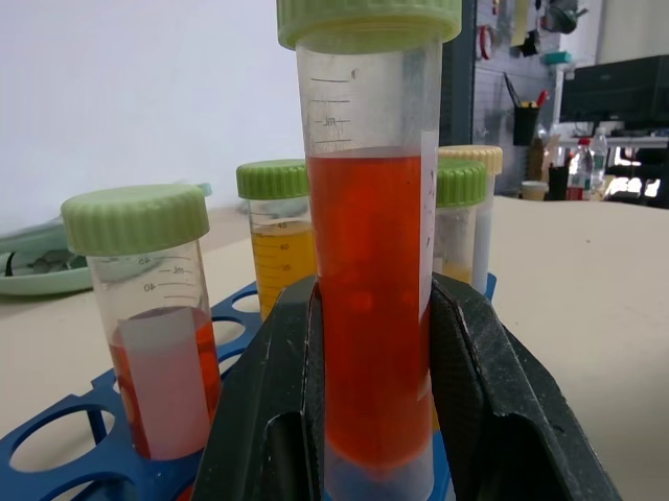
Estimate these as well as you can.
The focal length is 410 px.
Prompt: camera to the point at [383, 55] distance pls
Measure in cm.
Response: 6.8 cm

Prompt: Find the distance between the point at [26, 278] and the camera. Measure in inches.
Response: 13.7 in

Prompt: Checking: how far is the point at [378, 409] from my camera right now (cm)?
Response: 8.8 cm

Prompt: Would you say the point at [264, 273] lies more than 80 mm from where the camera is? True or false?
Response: true

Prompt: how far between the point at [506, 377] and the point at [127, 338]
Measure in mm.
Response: 94 mm

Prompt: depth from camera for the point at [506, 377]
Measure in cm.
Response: 6.2 cm

